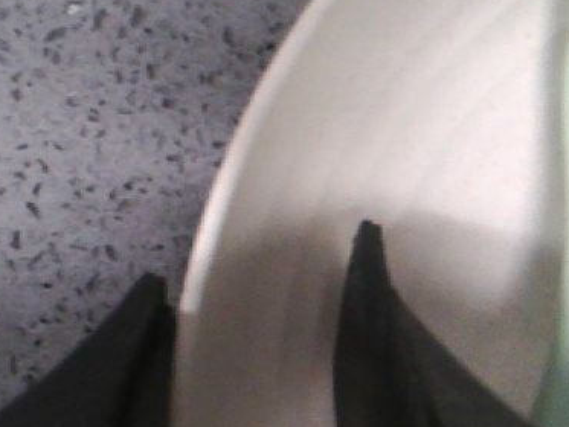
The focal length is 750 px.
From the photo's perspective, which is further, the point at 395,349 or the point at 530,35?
the point at 530,35

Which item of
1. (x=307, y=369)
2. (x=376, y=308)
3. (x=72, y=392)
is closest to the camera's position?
(x=72, y=392)

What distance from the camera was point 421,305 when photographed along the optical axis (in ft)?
0.456

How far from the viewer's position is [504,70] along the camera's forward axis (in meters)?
0.138

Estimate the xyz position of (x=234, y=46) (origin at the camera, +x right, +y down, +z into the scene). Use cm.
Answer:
(-0.9, -3.1, 13.6)

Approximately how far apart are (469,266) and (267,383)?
0.043 meters

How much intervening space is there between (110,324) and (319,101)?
0.050 metres

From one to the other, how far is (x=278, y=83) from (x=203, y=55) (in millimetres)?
27

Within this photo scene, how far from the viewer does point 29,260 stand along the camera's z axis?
13.6cm

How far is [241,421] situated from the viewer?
123 millimetres

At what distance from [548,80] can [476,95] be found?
14mm

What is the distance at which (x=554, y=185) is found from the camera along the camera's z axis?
0.139m

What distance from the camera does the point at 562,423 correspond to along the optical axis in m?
0.139

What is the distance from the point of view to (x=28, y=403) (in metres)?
0.082

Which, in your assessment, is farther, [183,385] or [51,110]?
[51,110]

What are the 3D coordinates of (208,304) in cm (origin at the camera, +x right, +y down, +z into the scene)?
(-1.2, 1.4, 11.4)

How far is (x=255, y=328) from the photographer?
0.123 m

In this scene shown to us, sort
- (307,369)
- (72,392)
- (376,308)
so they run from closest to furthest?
(72,392) < (376,308) < (307,369)

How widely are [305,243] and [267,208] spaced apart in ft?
0.038

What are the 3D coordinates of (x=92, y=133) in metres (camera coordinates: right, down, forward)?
(-0.035, -0.015, 0.136)

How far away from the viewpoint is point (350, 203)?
133 millimetres

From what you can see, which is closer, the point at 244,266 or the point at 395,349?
the point at 395,349
